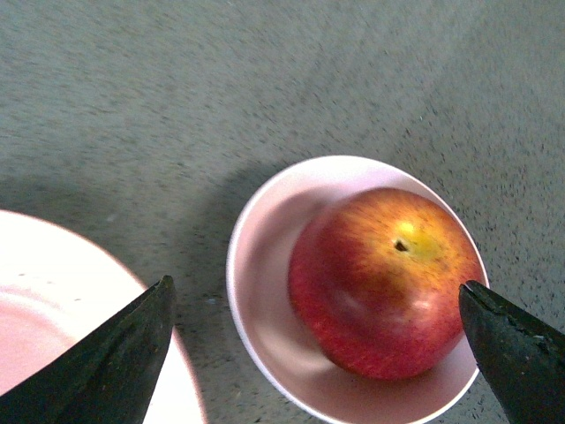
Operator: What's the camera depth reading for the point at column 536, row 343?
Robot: 7.4 cm
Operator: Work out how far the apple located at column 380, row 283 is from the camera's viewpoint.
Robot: 12.4 cm
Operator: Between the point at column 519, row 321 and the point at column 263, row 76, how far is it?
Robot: 22.3 cm
